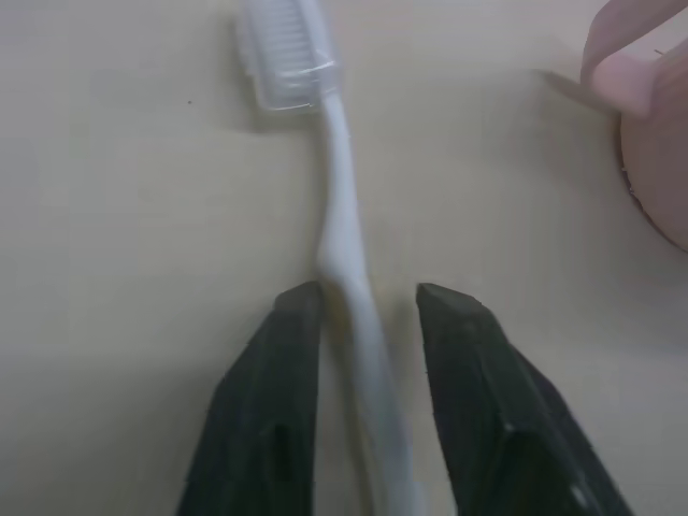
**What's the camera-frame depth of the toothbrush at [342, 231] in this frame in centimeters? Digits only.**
10.4

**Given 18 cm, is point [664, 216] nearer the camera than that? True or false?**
true

